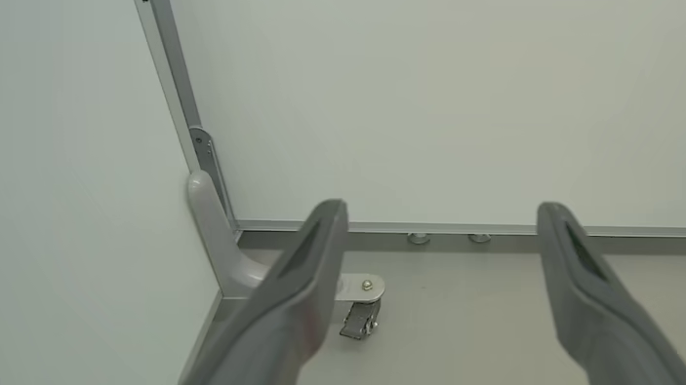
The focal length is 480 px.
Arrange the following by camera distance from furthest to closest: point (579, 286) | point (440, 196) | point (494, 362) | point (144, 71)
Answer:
point (440, 196)
point (494, 362)
point (144, 71)
point (579, 286)

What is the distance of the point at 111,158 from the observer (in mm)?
432

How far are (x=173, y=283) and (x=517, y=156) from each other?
452 mm

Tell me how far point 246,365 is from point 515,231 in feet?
2.308

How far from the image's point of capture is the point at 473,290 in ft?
2.343

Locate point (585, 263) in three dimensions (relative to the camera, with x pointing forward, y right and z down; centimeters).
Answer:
(8.3, 4.6, 1.3)

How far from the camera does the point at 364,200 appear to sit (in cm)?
70.9

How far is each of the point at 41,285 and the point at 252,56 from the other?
34.1 centimetres

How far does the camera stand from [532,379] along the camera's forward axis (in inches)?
23.07

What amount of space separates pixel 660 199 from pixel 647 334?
2.361 ft

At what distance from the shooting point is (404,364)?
62.8cm

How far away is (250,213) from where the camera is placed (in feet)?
2.463

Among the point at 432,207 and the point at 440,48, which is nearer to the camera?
the point at 440,48

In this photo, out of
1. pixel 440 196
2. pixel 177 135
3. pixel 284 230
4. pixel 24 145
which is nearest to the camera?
pixel 24 145

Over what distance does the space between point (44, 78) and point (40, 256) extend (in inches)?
4.76

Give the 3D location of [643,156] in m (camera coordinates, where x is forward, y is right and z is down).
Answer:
(0.604, 0.422, -0.052)

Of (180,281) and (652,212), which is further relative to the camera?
(652,212)

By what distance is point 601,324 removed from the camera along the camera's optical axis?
7.1cm

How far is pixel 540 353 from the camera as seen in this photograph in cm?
61.6

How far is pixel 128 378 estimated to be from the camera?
1.520ft

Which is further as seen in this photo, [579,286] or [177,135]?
[177,135]

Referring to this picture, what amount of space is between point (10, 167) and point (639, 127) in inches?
25.76

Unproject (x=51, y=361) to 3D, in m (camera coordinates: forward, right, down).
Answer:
(0.369, -0.202, 0.118)
